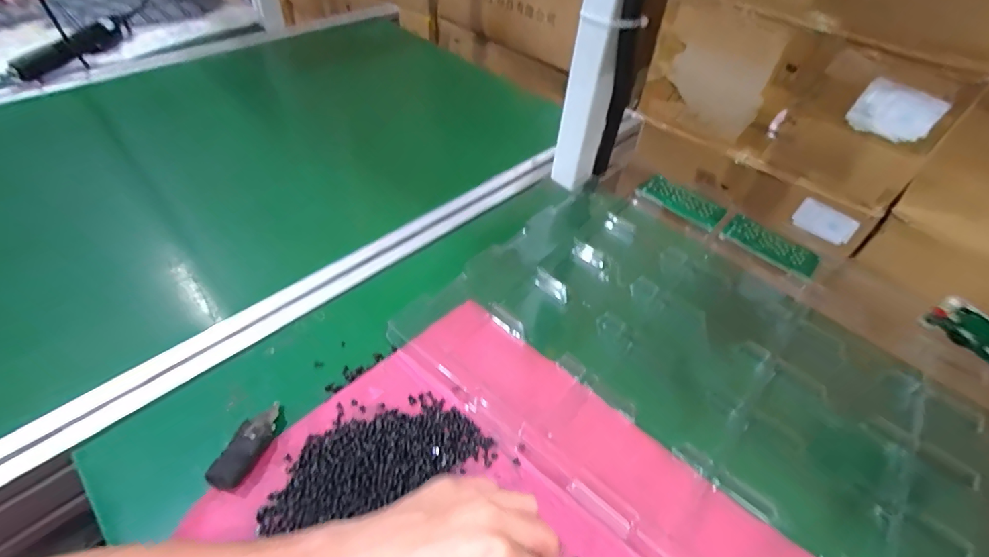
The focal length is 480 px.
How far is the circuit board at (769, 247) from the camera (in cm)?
57.2
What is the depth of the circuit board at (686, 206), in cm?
62.1
